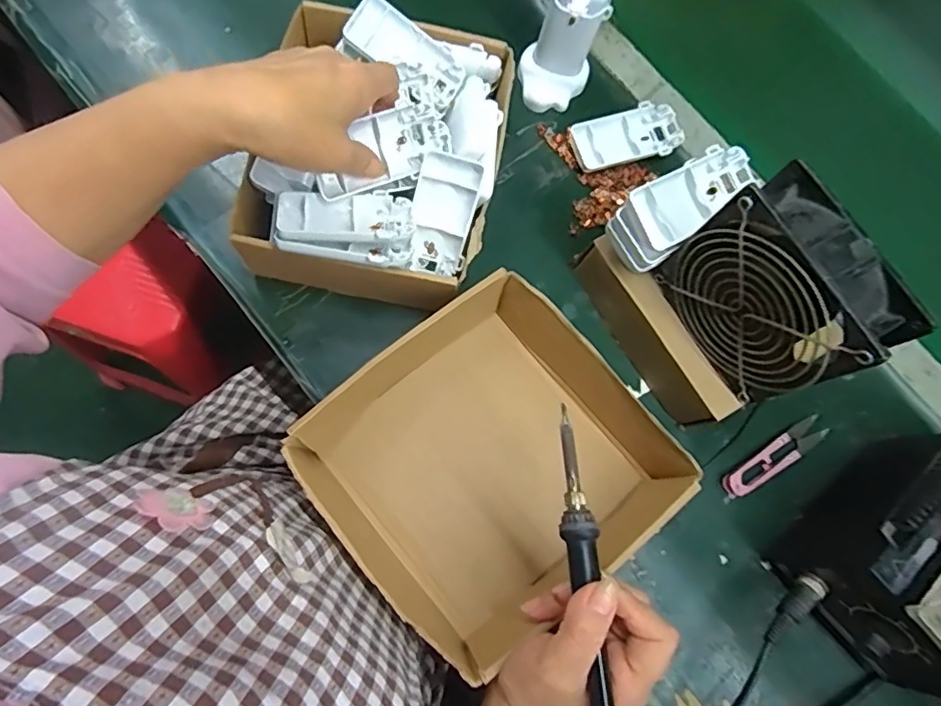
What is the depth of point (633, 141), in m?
0.480
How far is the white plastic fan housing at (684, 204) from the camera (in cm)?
38.0
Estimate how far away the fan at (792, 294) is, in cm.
35.0
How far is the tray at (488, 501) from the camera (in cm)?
40.1
